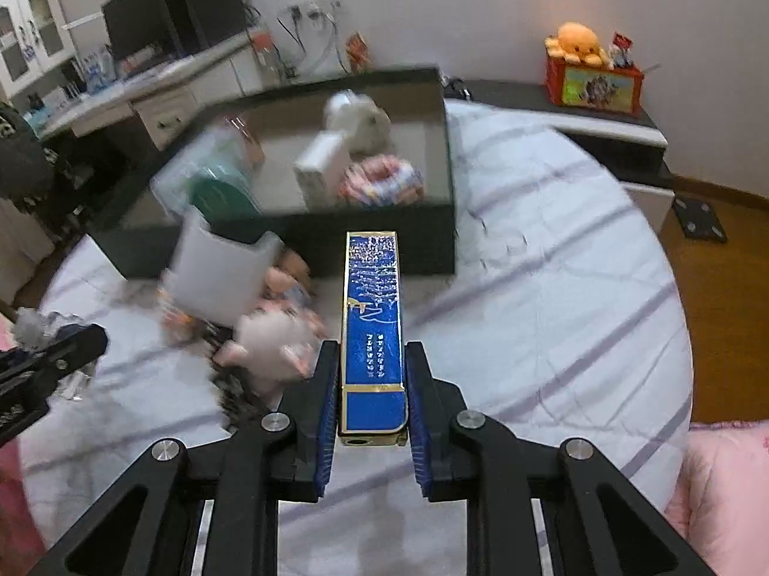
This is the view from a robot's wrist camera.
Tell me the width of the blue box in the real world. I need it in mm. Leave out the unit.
18

